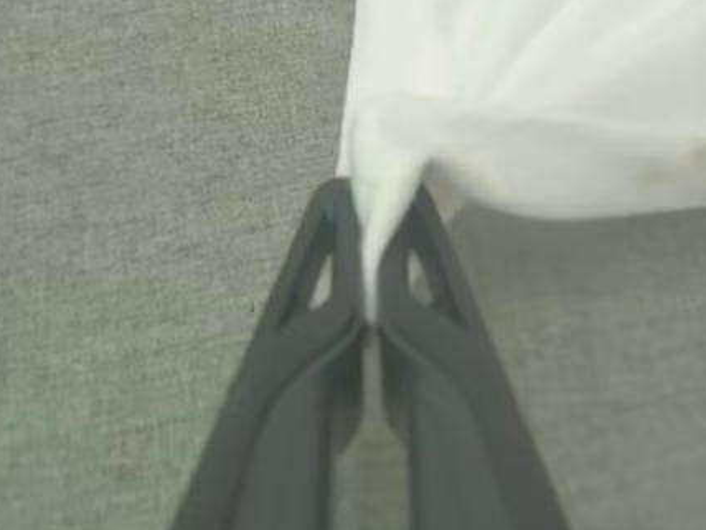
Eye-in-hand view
Of the pair the spot at pixel column 632, row 80 and the spot at pixel column 80, row 415, the one farther out is the spot at pixel column 80, row 415.
The z-distance from the camera to the spot at pixel column 621, row 319 is 15.0 centimetres.
Out of the spot at pixel column 627, row 45 and the spot at pixel column 56, row 111, closest to the camera is the spot at pixel column 627, row 45.
The distance from the camera to the spot at pixel column 705, row 286 is 15.1 centimetres.
Going straight from the spot at pixel column 80, row 415 to the spot at pixel column 627, row 45 covers 11.5 centimetres.
The distance from the camera to the spot at pixel column 40, row 174 is 17.1 centimetres.
